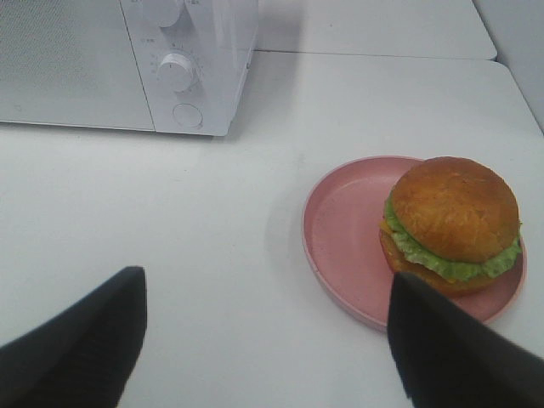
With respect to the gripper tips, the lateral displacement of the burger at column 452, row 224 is 13 centimetres to the right.
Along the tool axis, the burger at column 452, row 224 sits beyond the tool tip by 19 centimetres.
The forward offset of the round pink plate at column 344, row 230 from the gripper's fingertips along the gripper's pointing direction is 29 centimetres.
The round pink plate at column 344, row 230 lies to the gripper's right.
